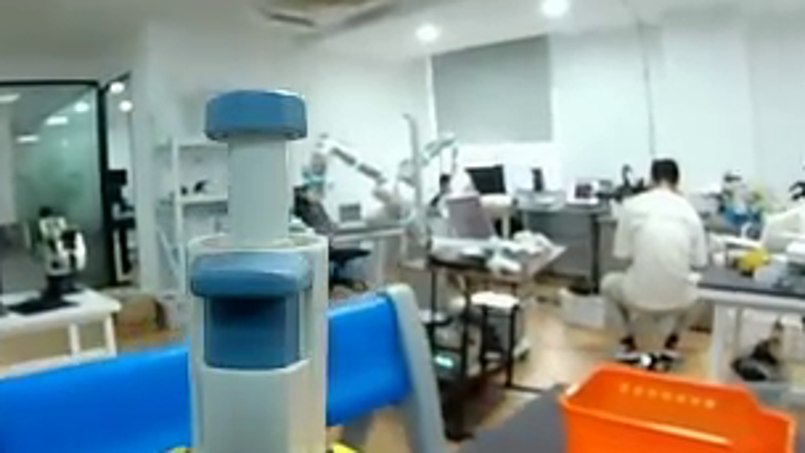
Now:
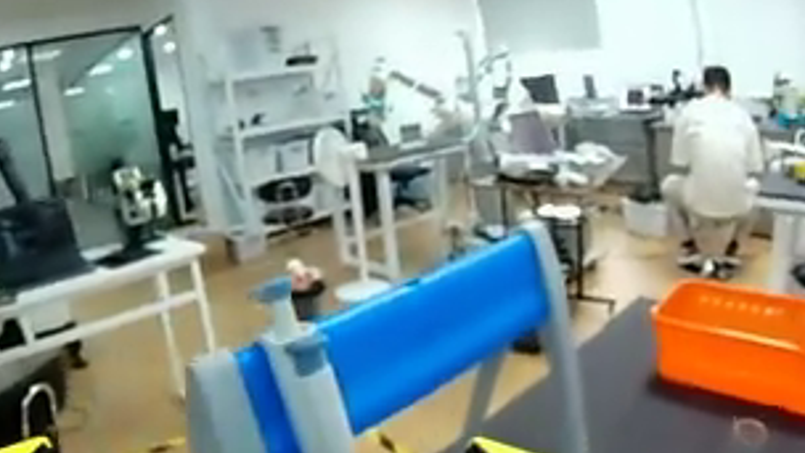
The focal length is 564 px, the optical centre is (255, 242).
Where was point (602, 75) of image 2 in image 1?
[551, 169]
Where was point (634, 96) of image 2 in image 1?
[582, 190]
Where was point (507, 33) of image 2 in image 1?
[459, 122]
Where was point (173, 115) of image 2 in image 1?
[121, 175]
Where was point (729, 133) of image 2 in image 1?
[673, 226]
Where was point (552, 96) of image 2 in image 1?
[498, 187]
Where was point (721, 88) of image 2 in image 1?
[669, 182]
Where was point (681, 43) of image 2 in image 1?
[633, 139]
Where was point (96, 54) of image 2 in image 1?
[53, 104]
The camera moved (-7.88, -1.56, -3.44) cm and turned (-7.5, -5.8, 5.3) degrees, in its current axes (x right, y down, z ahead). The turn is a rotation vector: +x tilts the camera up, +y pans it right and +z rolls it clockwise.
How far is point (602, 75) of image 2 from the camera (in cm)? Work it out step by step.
Match in image 1: (551, 169)
Lens distortion: too large to triangulate
Depth by eye: about 476.8 cm
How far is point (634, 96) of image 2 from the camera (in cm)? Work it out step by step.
Match in image 1: (582, 190)
Lens distortion: too large to triangulate
Depth by eye: about 428.5 cm
